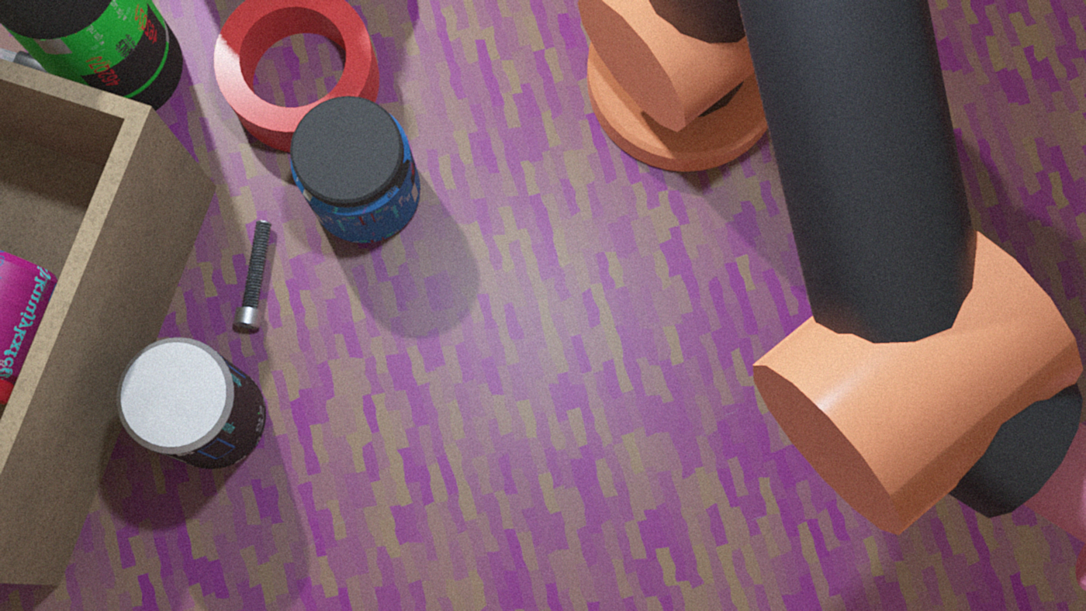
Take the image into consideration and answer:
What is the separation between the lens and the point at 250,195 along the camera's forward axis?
1.031 metres

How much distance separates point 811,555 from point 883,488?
32.6cm

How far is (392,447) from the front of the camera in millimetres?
991

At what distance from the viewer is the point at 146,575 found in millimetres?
975

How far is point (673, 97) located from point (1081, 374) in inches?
14.33

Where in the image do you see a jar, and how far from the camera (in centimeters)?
(355,169), 92.9 centimeters

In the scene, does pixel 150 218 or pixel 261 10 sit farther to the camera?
pixel 261 10

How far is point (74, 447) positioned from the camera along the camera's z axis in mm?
919

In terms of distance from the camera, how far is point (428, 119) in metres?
1.041

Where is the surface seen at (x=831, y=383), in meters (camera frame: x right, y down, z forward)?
(0.135, 0.036, 0.663)

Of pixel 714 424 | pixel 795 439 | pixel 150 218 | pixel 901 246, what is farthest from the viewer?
pixel 714 424

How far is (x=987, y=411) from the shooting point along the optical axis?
66.5 centimetres

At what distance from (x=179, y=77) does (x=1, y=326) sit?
0.230 meters

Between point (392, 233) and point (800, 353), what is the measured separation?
409mm

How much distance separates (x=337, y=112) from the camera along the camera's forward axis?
36.92 inches

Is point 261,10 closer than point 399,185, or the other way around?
point 399,185

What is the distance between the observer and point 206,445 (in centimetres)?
89.3

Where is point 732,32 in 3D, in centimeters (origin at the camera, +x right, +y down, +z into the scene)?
(11.5, -16.6, 86.1)
